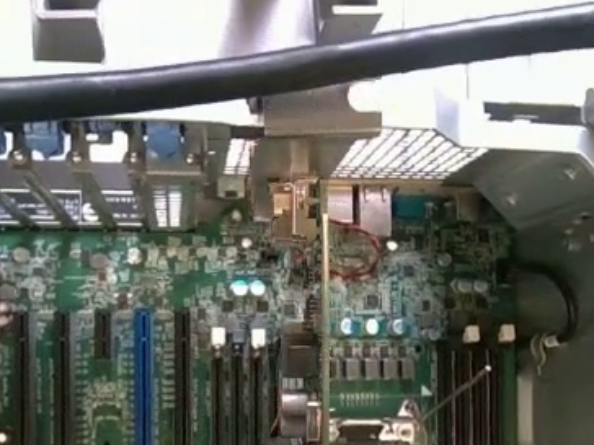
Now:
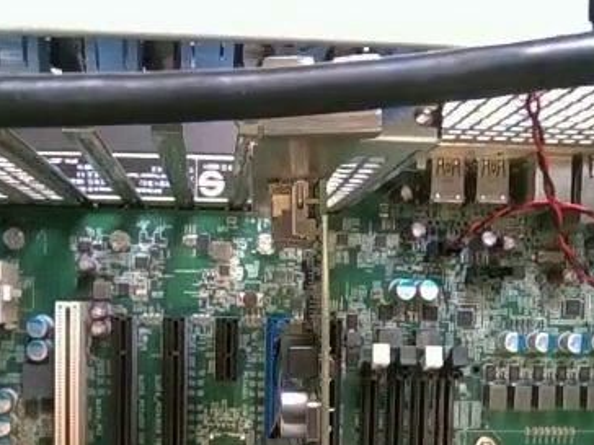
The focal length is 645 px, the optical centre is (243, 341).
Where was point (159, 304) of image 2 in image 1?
[52, 303]
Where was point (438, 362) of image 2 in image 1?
[262, 341]
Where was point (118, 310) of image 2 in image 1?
[19, 308]
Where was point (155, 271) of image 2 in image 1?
[49, 278]
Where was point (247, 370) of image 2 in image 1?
[121, 353]
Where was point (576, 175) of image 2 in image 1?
[356, 200]
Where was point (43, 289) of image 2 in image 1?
out of view
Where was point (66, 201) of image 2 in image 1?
out of view
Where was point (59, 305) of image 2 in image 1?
out of view
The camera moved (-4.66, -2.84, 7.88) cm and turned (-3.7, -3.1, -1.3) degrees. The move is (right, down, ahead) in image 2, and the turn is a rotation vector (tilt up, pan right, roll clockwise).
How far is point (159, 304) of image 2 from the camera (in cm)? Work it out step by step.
Same point in image 1: (52, 303)
Lens distortion: small
Without the rotation = (52, 303) rotated by (3.7, 3.1, 1.3) degrees = (90, 258)
Parallax in x = 90 - 159 = -69 px
Pixels from centre = 90 - 243 = -153 px
Depth = (focal length * move right - pixels from centre * move ahead) / parallax = (645 * (-4.66) - (-153) * 7.88) / (-69) = (-3005.7 - (-1205.64)) / (-69) = -1800.06 / (-69) = 26.1 cm
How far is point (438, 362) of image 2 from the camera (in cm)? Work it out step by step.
Same point in image 1: (262, 341)
Lens distortion: small
Without the rotation = (262, 341) rotated by (3.7, 3.1, 1.3) degrees = (298, 300)
Parallax in x = 298 - 438 = -140 px
Pixels from centre = 298 - 243 = 55 px
Depth = (focal length * move right - pixels from centre * move ahead) / parallax = (645 * (-4.66) - 55 * 7.88) / (-140) = (-3005.7 - 433.4) / (-140) = -3439.1 / (-140) = 24.6 cm
